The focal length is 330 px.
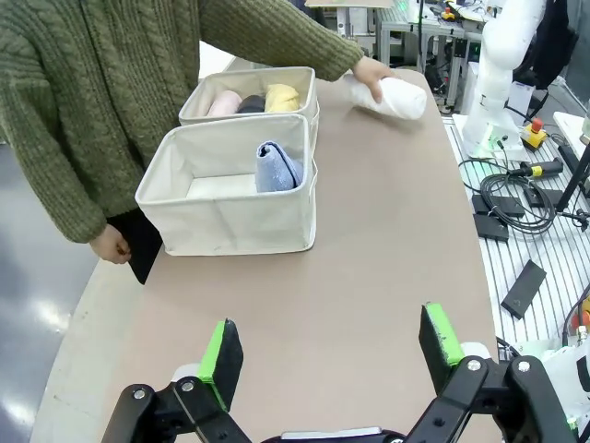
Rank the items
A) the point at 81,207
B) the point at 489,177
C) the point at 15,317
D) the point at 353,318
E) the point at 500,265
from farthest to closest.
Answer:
the point at 15,317 → the point at 489,177 → the point at 500,265 → the point at 81,207 → the point at 353,318

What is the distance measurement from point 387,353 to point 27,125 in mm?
673

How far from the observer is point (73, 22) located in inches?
16.56

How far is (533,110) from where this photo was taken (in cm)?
220.1

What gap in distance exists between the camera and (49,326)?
1508mm

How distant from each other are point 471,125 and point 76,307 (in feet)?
6.76

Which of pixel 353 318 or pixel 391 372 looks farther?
pixel 353 318

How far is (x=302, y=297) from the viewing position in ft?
1.72

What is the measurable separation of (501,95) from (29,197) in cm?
333.5

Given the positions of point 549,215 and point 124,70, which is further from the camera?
point 549,215

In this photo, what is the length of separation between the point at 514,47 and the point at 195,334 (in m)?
0.98

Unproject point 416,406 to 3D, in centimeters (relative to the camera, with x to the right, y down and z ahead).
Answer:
(16.9, 24.8, 39.1)

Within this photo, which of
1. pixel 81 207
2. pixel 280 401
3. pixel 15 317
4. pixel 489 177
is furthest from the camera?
pixel 15 317

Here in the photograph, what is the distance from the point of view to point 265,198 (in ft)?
1.58

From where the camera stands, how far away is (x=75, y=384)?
1.27m

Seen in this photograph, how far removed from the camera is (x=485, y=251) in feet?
2.30

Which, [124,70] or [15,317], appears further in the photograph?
[15,317]

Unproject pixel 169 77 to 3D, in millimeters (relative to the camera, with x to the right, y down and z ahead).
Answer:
(-265, -317, 635)

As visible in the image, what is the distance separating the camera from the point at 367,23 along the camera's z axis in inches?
92.98

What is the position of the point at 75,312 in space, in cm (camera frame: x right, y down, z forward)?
(-122.7, 48.9, 155.9)

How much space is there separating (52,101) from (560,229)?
47.76 inches

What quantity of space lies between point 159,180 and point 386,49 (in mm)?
2075

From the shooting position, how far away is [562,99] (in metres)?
2.38
